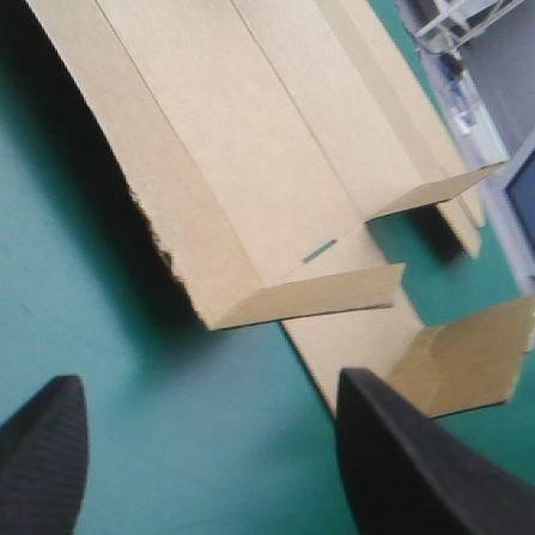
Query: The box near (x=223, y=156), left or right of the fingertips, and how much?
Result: 0.5in right
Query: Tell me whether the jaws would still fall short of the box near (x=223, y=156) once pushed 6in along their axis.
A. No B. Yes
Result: B. Yes
